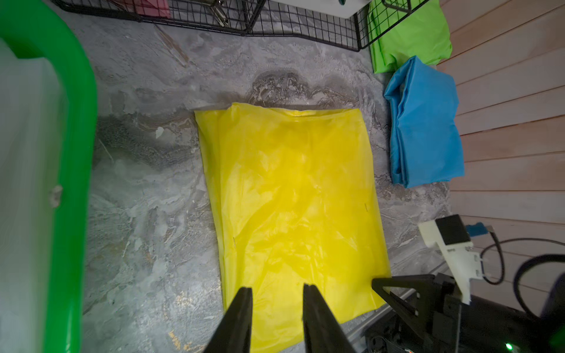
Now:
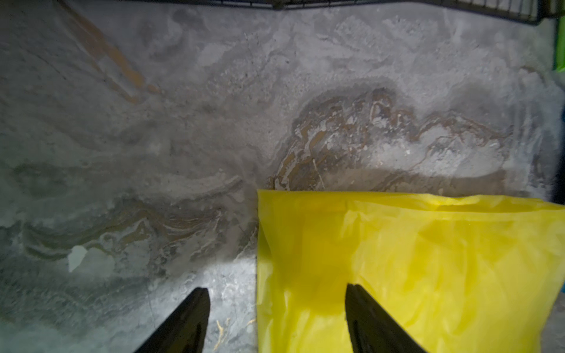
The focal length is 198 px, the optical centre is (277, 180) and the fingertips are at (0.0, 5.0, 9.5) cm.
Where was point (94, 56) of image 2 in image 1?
[169, 47]
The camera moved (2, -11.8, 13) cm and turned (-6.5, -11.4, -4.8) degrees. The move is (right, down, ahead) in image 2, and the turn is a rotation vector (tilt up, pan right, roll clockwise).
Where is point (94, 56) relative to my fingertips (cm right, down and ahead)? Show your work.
In image 1: (169, 47)
Lens distortion: small
With the camera's turn undone = (169, 47) rotated by (6.5, 11.4, 4.8) degrees = (221, 17)
Shift in x = 221 - 94 = 127 px
Pixels from centre = 221 - 277 = -56 px
Depth = (focal length * move right - pixels from centre * move ahead) / shift = (198 * 2 - (-56) * 13) / 127 = (396 - (-728)) / 127 = 1124 / 127 = 8.9 cm
Right of the camera ≈ -8.2 cm
Down from the camera ≈ -5.2 cm
From the fingertips = (right, down, depth) - fingertips = (-8.2, -5.2, 8.9) - (0.0, 5.0, 9.5) = (-8.2, -10.2, -0.6) cm
Between the fingers? no
